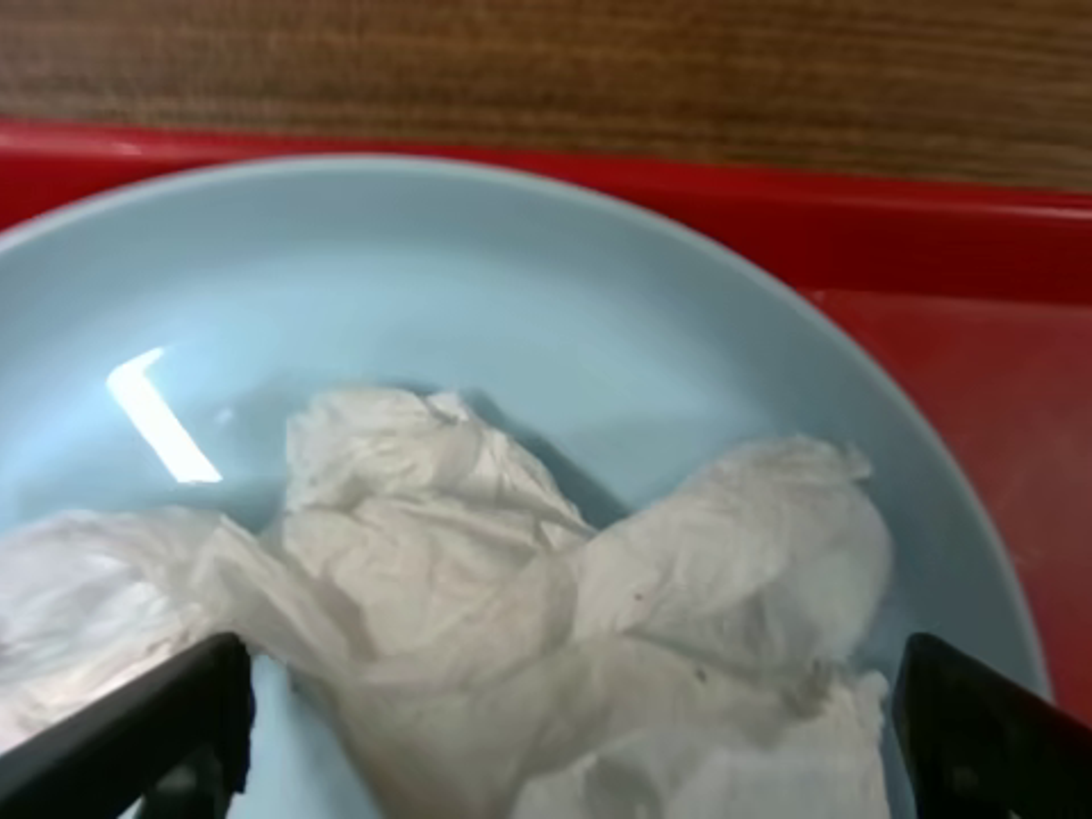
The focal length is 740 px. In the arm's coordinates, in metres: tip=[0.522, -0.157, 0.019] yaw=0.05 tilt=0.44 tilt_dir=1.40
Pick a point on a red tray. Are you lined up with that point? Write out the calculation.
Red tray: pixel (1081, 321)
Where the gripper would land: (571, 671)
Error right in the image ~ 0.089 m
Error up in the image ~ 0.050 m
Image right, in the arm's axes = (cos(yaw), sin(yaw)) = (cos(0.05), sin(0.05)) = (0.999, 0.050)
Image up, in the arm's axes = (-sin(yaw), cos(yaw)) = (-0.050, 0.999)
Move = error right * image right + error up * image up = 0.089 * (0.999, 0.050) + 0.050 * (-0.050, 0.999) = (0.086, 0.054) m
Goal = tip + move = (0.522, -0.157) + (0.086, 0.054) = (0.608, -0.103) m
Length of the move = sqrt(0.086**2 + 0.054**2) = 0.102 m
Lined up (within 0.02 m)? 0.102 >= 0.02, so no
